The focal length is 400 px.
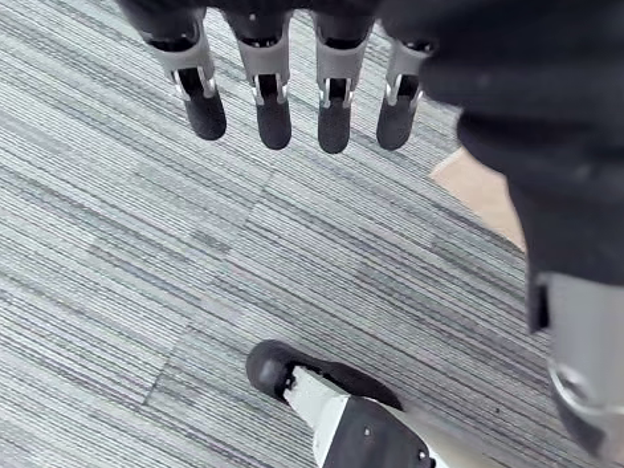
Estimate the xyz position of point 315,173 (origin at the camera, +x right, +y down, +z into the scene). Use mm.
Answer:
(6, -79, 512)

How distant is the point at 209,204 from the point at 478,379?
0.391 meters

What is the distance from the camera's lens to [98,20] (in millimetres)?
511

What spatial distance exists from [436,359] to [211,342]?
10.58 inches

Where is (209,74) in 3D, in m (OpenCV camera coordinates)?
(-0.034, -0.053, 0.134)

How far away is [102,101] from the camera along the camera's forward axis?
49.6 centimetres

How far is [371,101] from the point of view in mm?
536

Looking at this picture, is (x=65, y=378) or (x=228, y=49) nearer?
(x=65, y=378)

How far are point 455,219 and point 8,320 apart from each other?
53.2 cm

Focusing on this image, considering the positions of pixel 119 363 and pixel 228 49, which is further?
pixel 228 49

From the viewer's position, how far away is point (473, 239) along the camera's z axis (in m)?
0.519

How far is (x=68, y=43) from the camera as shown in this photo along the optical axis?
50.2cm

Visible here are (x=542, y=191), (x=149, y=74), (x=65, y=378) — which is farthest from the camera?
(x=149, y=74)

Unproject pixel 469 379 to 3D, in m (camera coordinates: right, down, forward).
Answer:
(0.192, 0.176, 0.491)

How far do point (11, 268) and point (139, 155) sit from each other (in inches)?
7.26

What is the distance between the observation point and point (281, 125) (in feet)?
0.584

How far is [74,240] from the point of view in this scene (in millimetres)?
470

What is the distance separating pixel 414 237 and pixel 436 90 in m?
0.472

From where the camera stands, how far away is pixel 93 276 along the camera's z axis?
0.467m

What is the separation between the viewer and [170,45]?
0.106 m

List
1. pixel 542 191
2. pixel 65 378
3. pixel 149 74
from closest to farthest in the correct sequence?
pixel 542 191, pixel 65 378, pixel 149 74

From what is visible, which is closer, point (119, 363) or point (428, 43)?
point (428, 43)

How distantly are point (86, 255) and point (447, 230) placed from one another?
1.430ft
